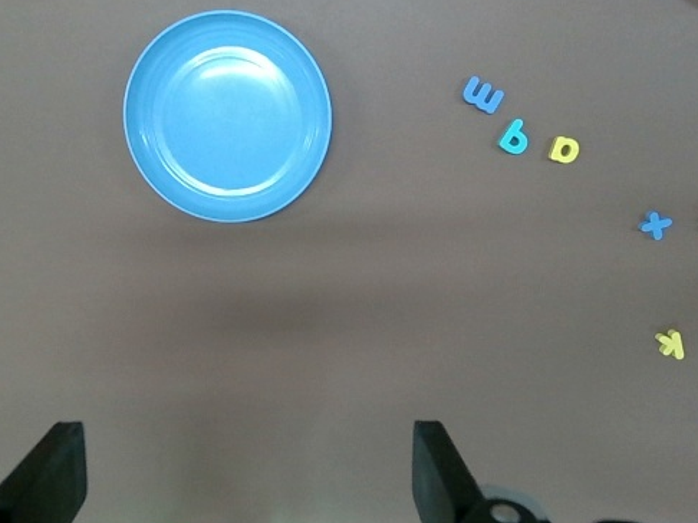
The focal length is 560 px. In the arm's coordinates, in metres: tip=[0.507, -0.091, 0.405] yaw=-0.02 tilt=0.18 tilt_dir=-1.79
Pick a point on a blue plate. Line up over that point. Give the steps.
Blue plate: pixel (229, 109)
Spot straight below the gripper: (288, 181)
Error right in the picture ~ -0.057 m
Error up in the picture ~ 0.070 m
Picture right, in the arm's axes = (cos(yaw), sin(yaw)) = (cos(-0.02), sin(-0.02)) = (1.000, -0.020)
Picture up, in the arm's axes = (-sin(yaw), cos(yaw)) = (0.020, 1.000)
Move = error right * picture right + error up * picture up = -0.057 * (1.000, -0.020) + 0.070 * (0.020, 1.000) = (-0.056, 0.071) m
Goal = tip + move = (0.507, -0.091) + (-0.056, 0.071) = (0.451, -0.020) m
Distance to move = sqrt((-0.056)**2 + 0.071**2) = 0.090 m
Lined up to begin with (within 0.02 m)? 0.090 >= 0.02, so no
